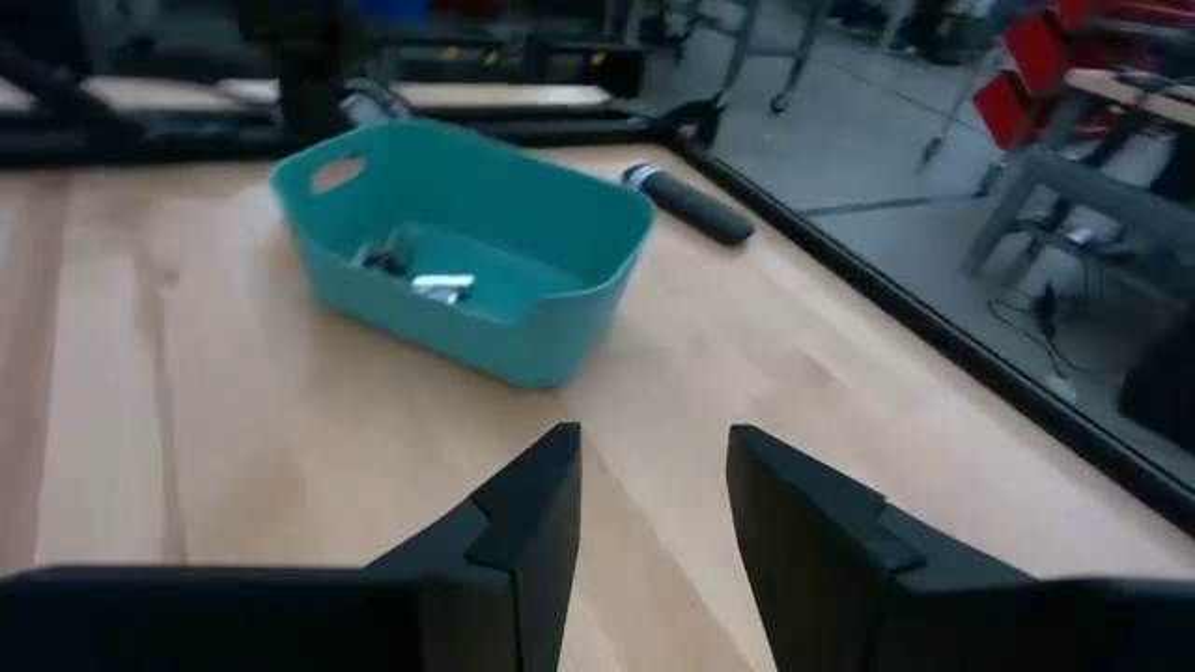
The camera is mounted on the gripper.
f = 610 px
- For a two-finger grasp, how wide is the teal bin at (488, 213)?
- 20.5 centimeters
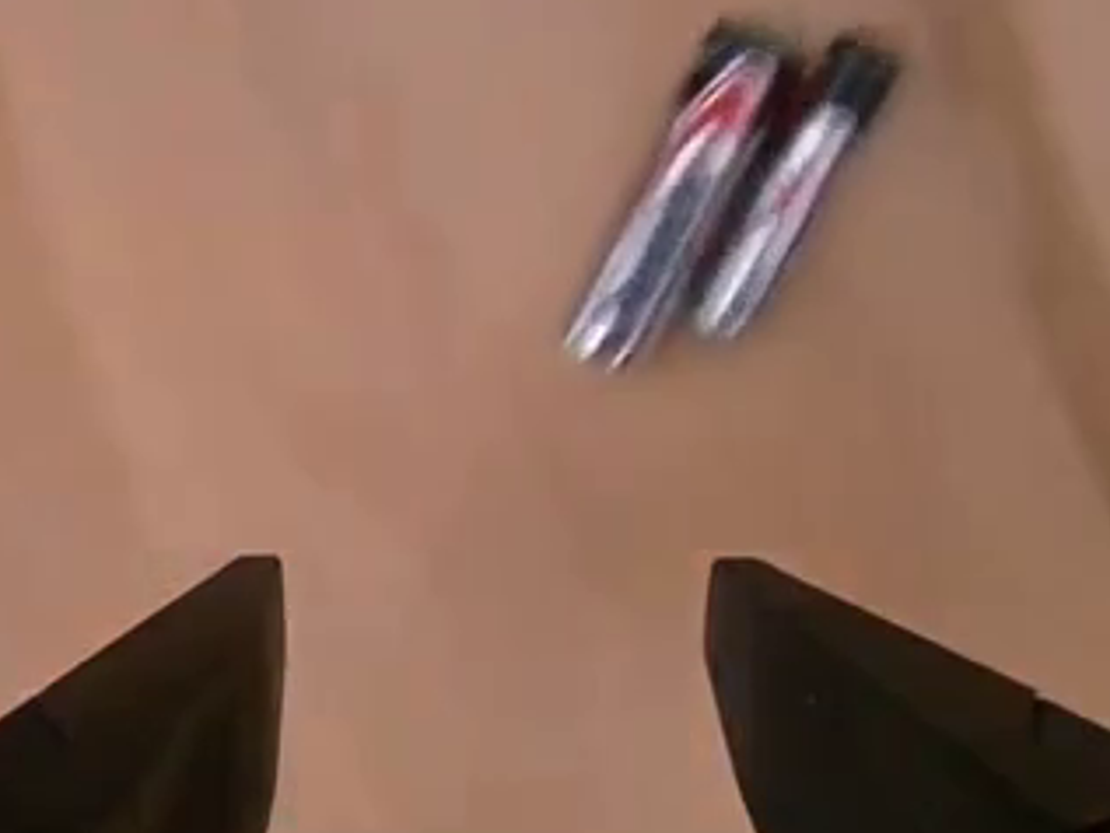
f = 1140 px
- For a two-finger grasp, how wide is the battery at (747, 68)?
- 1.2 centimeters
